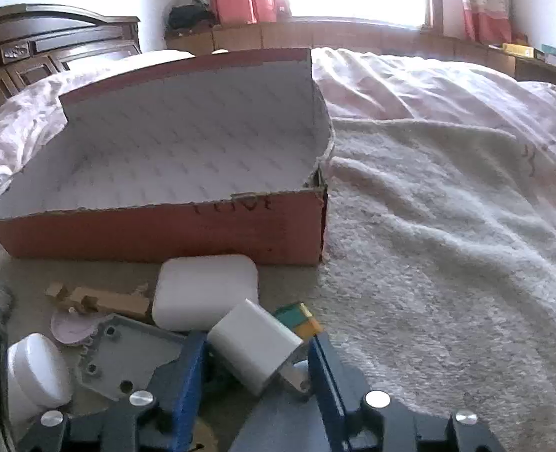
**How far from the camera would you say point column 445, row 281 is (cm)?**
15.9 centimeters

**How far from the camera would you say point column 48, row 265 is (cm)?**
19.1 centimeters

**How far from the camera would you say point column 427, row 131 is (cm)?**
28.6 centimeters

**How far from the camera would you say point column 404, row 198 is (cm)?**
21.5 centimeters

**How far from the camera would you say point column 490, row 84 is (cm)?**
45.1 centimeters

